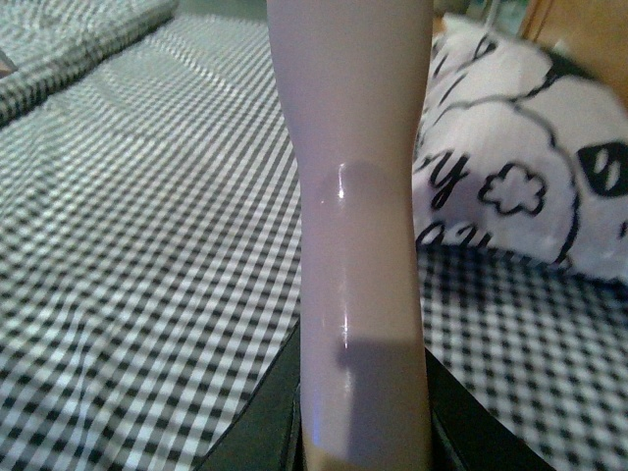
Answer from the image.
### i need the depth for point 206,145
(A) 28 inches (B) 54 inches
(A)

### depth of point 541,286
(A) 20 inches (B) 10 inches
(A)

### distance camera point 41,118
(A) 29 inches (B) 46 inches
(A)

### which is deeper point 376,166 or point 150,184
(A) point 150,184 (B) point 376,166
(A)

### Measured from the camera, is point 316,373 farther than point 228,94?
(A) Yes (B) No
(B)

